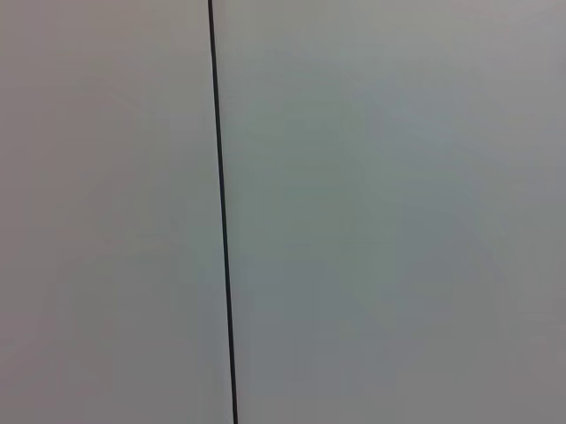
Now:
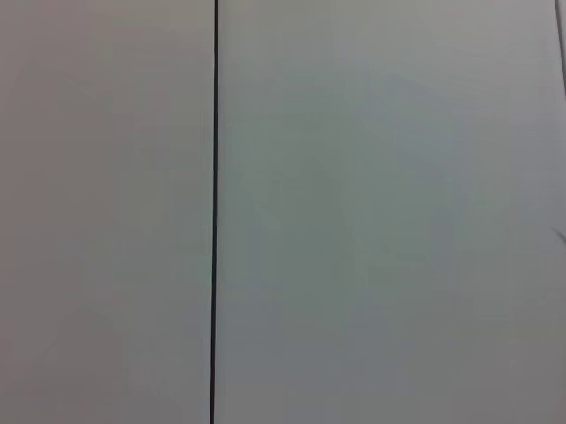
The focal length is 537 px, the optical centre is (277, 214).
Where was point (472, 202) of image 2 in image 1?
[499, 194]
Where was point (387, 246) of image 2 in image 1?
[411, 247]
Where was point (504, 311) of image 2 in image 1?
[541, 308]
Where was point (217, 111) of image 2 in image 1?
[219, 119]
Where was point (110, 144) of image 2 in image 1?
[109, 163]
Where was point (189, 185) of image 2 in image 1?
[195, 200]
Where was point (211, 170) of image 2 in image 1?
[218, 182]
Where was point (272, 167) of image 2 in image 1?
[282, 173]
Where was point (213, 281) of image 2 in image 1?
[228, 299]
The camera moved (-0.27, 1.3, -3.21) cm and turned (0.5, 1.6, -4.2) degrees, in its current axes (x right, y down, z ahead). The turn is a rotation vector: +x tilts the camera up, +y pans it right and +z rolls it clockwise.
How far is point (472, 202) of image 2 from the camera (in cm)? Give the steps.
Same point in image 1: (499, 194)
Lens distortion: small
Corrected for the turn = (499, 194) rotated by (-0.5, -1.6, 4.2) degrees = (482, 214)
Parallax in y = 214 - 202 = 12 px
Pixels from centre = 214 - 214 = 0 px
Depth = (focal length × move down - pixels from centre × move ahead) / parallax = (537 × 1.3 - 0 × (-3.21)) / 12 = (698.1 - 0) / 12 = 698.1 / 12 = 58.2 cm
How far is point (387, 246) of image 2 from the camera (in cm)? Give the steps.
Same point in image 1: (411, 247)
Lens distortion: small
Corrected for the turn = (411, 247) rotated by (-0.5, -1.6, 4.2) degrees = (392, 261)
Parallax in y = 261 - 246 = 15 px
Pixels from centre = 261 - 214 = 47 px
Depth = (focal length × move down - pixels from centre × move ahead) / parallax = (537 × 1.3 - 47 × (-3.21)) / 15 = (698.1 - (-150.87)) / 15 = 848.97 / 15 = 56.6 cm
